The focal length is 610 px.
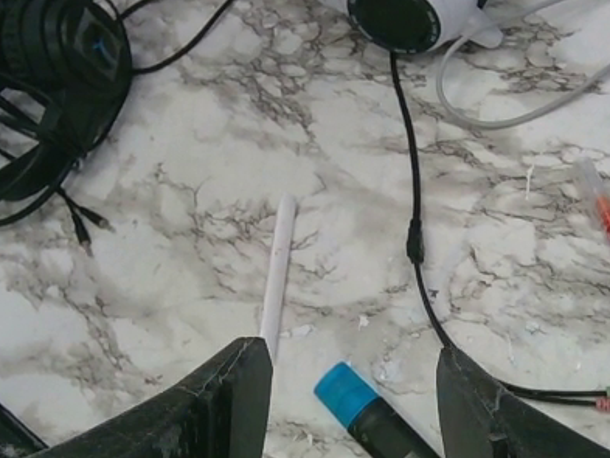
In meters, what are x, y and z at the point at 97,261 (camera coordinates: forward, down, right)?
(0.498, 0.027, -0.163)

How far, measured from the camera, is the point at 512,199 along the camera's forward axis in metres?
0.37

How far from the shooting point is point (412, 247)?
368 millimetres

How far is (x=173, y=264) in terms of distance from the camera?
462mm

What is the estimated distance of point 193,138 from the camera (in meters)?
0.52

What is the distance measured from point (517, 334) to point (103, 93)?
399 millimetres

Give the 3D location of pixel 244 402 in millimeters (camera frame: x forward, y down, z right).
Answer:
(139, 40, -14)

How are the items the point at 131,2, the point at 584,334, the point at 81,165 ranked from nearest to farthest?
the point at 584,334
the point at 81,165
the point at 131,2

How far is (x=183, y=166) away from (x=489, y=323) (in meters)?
0.28

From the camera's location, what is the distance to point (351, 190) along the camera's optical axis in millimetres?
426

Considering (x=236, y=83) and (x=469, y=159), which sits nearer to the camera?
(x=469, y=159)

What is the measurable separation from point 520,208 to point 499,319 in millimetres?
73

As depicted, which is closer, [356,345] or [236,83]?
[356,345]

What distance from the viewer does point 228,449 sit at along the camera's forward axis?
125 millimetres

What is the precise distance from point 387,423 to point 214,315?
0.15m

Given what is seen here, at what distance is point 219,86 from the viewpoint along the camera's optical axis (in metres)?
0.54

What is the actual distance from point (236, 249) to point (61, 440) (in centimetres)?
18.0

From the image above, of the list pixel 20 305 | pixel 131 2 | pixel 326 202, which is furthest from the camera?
pixel 131 2

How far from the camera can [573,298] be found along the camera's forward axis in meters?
0.32

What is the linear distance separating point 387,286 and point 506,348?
85 millimetres

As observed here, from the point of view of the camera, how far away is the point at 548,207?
358mm

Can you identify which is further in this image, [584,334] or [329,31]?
[329,31]

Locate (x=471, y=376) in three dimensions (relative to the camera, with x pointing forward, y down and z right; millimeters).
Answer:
(114, 29, 32)
